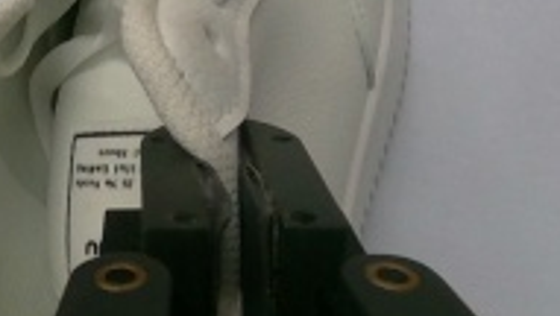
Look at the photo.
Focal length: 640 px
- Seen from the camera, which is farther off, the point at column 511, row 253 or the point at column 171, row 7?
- the point at column 511, row 253
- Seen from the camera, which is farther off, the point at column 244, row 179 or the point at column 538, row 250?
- the point at column 538, row 250
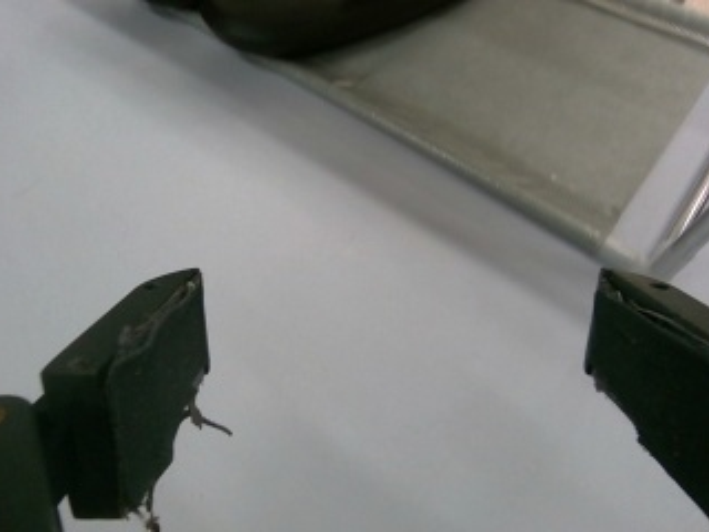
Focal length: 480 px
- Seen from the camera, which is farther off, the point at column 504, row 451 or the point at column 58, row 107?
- the point at column 58, row 107
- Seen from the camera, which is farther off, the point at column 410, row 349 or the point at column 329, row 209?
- the point at column 329, row 209
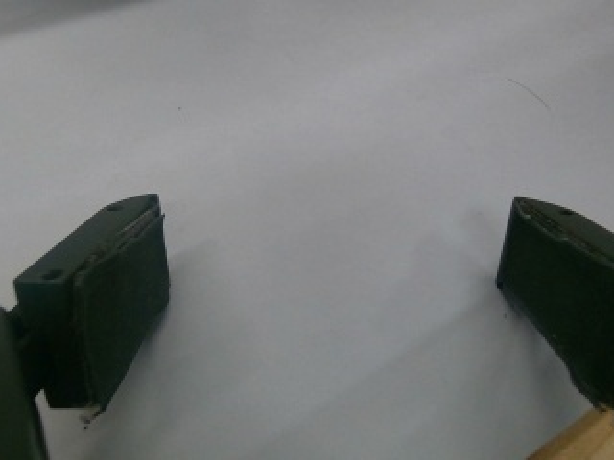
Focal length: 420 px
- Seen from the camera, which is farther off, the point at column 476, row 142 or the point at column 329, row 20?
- the point at column 329, row 20
